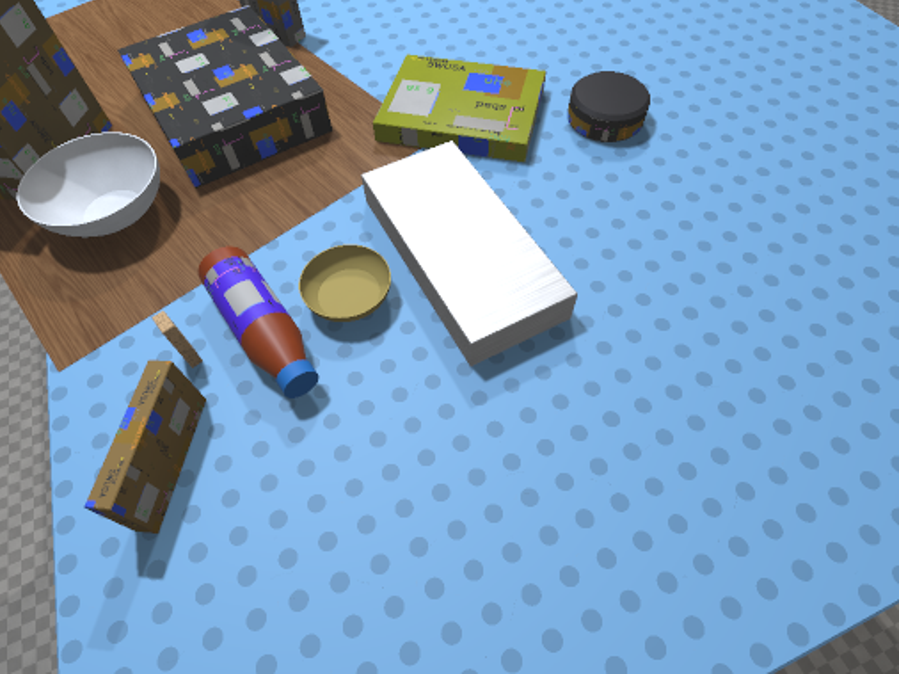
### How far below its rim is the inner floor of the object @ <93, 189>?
4.6 centimeters.

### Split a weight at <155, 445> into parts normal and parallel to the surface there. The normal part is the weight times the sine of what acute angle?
0°.

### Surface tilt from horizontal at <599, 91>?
0°.

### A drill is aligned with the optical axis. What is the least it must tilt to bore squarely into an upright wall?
58°.

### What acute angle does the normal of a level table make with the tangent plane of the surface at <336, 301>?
90°.

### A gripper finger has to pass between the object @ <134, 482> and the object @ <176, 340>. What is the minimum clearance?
2.8 centimeters.

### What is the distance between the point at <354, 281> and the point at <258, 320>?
10.2 centimeters.

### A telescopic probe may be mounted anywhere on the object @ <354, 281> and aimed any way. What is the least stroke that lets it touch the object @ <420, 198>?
2.1 centimeters.

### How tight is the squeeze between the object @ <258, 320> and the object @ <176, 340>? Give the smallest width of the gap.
3.3 centimeters.

